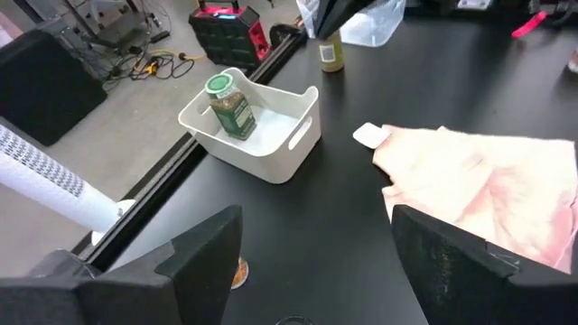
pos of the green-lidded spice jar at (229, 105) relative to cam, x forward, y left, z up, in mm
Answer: [441, 93, 91]
